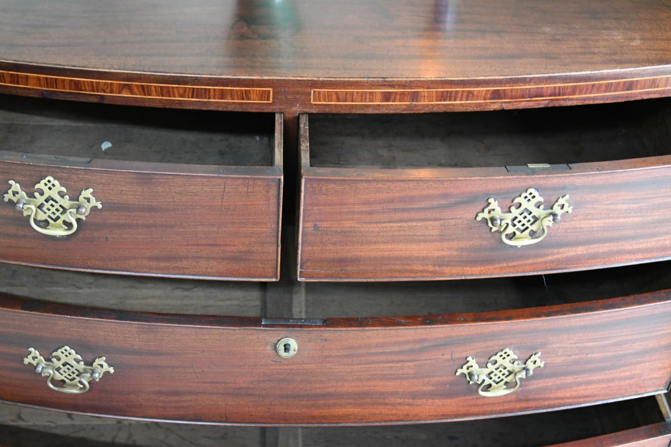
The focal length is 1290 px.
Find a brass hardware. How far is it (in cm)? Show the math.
Location: (52, 206)
Edge pixels: (3, 197), (101, 208)
Apparent span = sqrt((101 - 3)^2 + (208 - 197)^2) = 99 px
Real span ≈ 10.8 cm
Depth = focal length * real span / apparent span = 1290 * 10.8 / 99 = 140.7 cm
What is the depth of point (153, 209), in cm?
140.9
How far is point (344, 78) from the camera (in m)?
1.44
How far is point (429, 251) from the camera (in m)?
1.45
